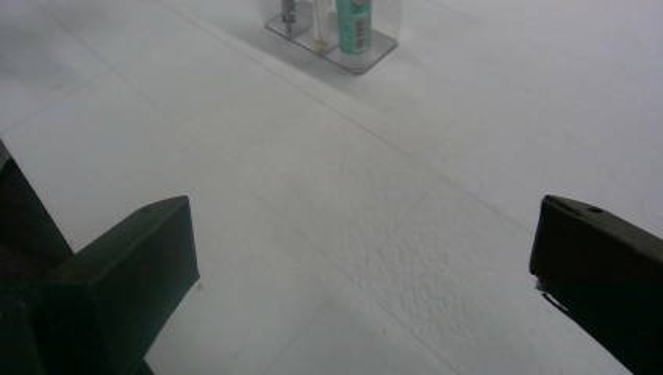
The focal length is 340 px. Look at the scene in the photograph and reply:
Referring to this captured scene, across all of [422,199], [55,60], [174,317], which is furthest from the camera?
[55,60]

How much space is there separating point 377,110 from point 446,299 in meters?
0.147

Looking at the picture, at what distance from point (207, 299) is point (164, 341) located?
0.099 feet

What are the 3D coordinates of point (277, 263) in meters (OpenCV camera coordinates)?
(-0.032, 0.045, 0.205)

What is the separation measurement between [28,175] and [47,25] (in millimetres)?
215

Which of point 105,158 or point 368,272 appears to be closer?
point 368,272

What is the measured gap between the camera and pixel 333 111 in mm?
266

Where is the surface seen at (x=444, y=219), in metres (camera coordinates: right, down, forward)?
(0.071, 0.019, 0.210)

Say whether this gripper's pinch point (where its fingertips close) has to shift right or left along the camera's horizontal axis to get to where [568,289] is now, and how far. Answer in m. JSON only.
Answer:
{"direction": "right", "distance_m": 0.048}

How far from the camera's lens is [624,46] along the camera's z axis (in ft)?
0.913

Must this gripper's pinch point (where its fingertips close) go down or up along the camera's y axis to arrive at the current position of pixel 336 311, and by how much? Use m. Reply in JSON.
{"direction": "down", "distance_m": 0.060}

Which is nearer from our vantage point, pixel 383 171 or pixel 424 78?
pixel 383 171

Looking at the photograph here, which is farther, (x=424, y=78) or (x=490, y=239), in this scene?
(x=424, y=78)

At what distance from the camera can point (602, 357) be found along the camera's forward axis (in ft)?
0.543

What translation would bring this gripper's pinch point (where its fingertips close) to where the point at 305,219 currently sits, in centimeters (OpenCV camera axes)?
(-2.5, 1.2, 10.6)

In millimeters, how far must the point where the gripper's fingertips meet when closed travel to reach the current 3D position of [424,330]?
102

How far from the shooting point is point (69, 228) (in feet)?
0.761

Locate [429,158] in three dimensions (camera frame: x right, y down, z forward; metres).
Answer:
(0.068, -0.020, 0.234)

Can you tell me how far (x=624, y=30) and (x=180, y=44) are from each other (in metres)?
0.402

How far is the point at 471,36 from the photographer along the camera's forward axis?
0.301 m

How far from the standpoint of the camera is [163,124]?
0.905 feet

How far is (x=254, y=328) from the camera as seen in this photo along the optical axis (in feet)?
0.611

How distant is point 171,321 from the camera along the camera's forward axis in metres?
0.192

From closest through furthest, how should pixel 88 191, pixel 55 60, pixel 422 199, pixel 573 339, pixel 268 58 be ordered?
pixel 573 339
pixel 422 199
pixel 88 191
pixel 268 58
pixel 55 60

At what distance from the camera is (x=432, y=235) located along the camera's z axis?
205 mm

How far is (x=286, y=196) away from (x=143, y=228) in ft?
0.521

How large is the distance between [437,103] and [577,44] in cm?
14.1
